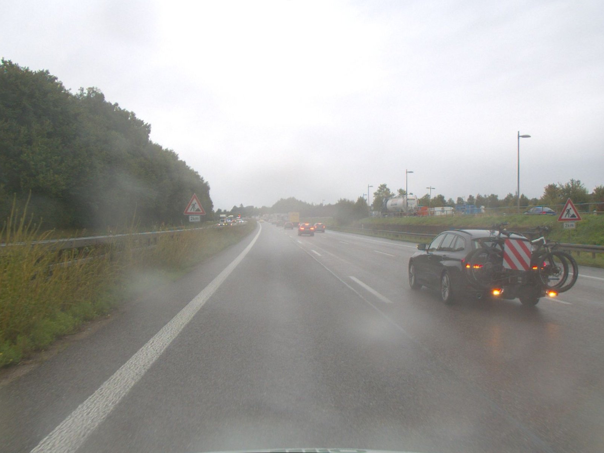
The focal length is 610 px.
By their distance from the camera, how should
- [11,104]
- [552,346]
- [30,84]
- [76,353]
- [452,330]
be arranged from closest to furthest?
[76,353] < [552,346] < [452,330] < [11,104] < [30,84]

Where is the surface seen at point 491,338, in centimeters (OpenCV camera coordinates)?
(261, 146, 847)

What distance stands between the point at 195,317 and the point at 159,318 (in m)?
0.67

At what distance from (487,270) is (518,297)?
62 cm

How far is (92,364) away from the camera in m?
6.57

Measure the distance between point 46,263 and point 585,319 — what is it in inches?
342

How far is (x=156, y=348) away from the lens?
7.43 m

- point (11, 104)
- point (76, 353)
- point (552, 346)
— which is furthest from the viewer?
point (11, 104)

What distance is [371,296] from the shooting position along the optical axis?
1311cm

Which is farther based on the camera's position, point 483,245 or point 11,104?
point 11,104

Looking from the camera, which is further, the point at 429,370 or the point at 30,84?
the point at 30,84

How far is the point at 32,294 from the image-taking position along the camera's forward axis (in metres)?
7.43

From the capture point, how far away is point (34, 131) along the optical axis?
68074 mm

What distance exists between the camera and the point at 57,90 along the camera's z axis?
75416mm

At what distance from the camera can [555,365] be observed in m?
6.94

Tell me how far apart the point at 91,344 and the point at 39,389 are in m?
2.12

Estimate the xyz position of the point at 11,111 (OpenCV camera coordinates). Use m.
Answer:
(-32.62, -12.32, 67.44)

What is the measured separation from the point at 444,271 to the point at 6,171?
62120 millimetres

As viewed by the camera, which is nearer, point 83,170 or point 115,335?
point 115,335

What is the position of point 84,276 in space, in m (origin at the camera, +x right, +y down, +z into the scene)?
(-4.15, 0.92, 11.56)

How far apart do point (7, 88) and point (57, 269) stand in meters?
68.6

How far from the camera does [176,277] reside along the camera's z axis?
1651cm

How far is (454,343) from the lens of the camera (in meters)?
8.06
